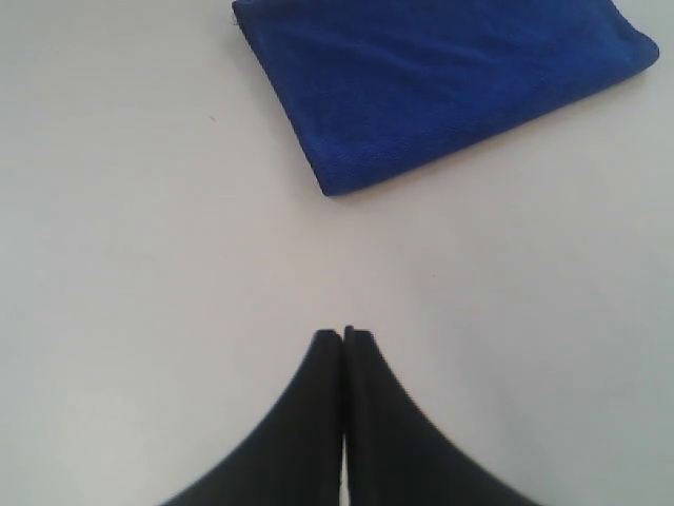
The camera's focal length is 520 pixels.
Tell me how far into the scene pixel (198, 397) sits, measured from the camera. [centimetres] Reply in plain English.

Around 33.8 centimetres.

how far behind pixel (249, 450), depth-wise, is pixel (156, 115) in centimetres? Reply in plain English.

About 33.8 centimetres further away.

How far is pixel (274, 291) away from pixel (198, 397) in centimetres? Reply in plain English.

About 8.4 centimetres, straight-line.

